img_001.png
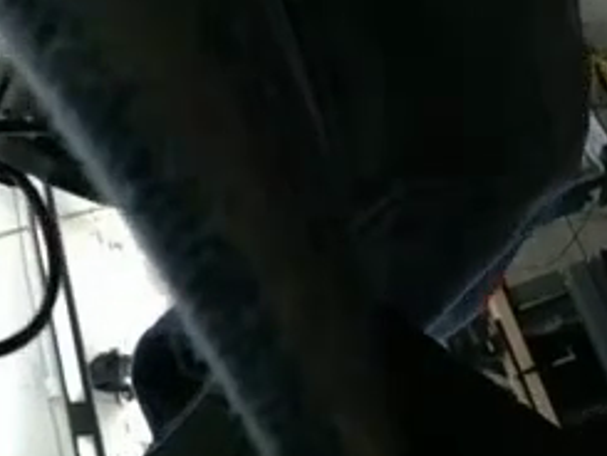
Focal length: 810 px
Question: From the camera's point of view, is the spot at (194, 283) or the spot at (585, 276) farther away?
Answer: The spot at (585, 276)

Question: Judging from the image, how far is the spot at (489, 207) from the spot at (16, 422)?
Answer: 3.18m

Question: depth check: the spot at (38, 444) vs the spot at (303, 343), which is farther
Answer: The spot at (38, 444)

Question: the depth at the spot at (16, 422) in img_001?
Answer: 3.03m

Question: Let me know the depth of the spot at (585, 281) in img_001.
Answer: 2.99m

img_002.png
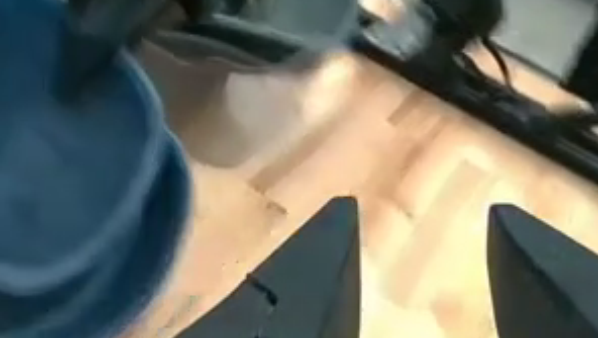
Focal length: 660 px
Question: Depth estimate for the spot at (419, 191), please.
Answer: 0.58m

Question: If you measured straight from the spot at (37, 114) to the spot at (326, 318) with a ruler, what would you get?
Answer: 0.32m

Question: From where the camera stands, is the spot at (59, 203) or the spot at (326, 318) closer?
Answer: The spot at (326, 318)

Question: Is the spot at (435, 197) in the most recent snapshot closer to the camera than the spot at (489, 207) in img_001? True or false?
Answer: False

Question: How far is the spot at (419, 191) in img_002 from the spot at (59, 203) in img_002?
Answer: 0.33m

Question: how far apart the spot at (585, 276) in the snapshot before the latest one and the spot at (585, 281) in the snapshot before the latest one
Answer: 0.02m

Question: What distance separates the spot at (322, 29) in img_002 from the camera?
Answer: 0.52m

